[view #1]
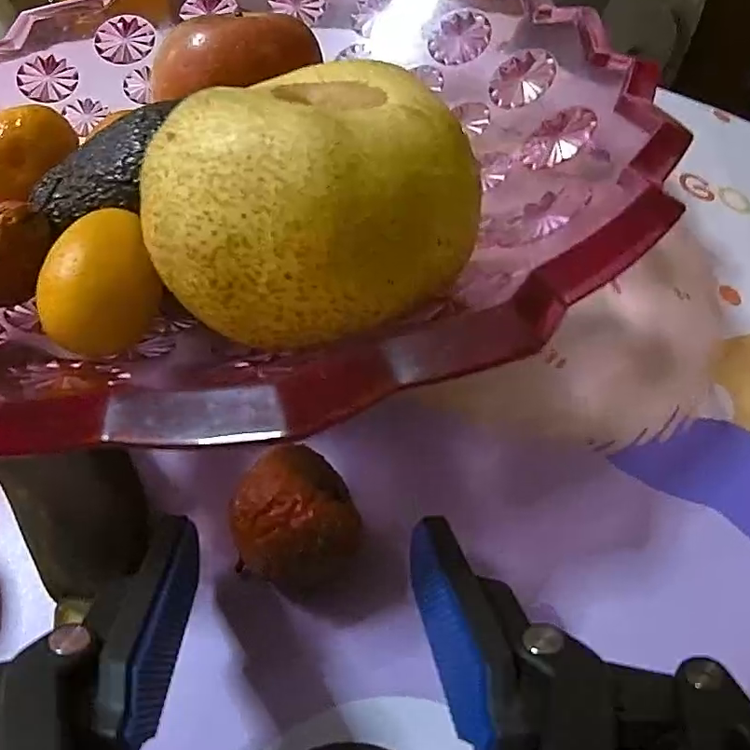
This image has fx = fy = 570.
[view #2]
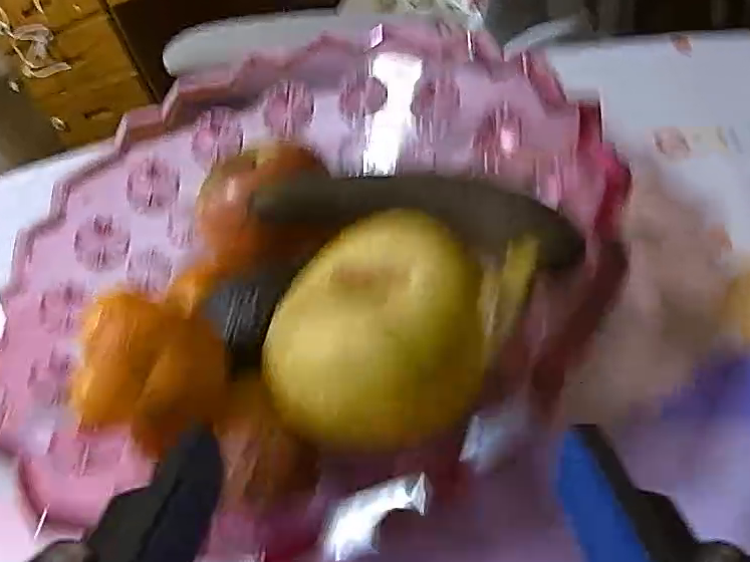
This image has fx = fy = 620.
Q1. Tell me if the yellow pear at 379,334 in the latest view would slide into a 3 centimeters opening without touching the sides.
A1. No

